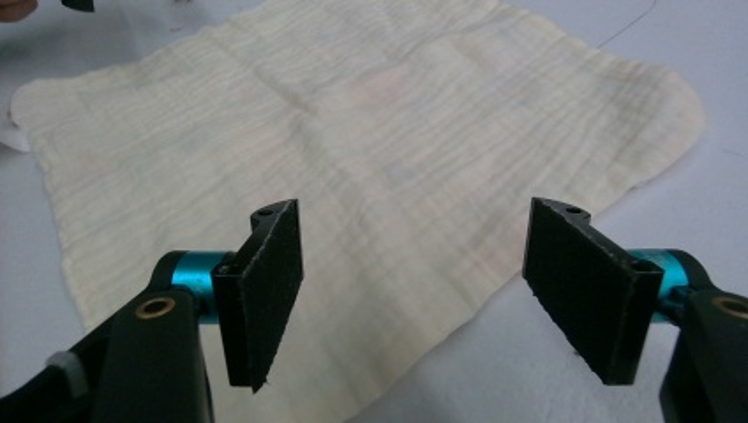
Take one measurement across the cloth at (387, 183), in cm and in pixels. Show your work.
True size ≈ 31.6 cm
Endpoints: (71, 290), (685, 83)
Size in pixels = √((685 − 71)² + (290 − 83)²) = 648 px
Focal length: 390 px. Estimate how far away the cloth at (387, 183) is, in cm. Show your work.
Distance from the camera = focal length × true size / size in pixels = 390 × 31.6 / 648 = 19.0 cm
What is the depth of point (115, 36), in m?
0.32
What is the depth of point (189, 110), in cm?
24.0
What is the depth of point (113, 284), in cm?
17.1
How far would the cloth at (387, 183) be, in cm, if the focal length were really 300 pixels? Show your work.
Distance from the camera = focal length × true size / size in pixels = 300 × 31.6 / 648 = 14.6 cm
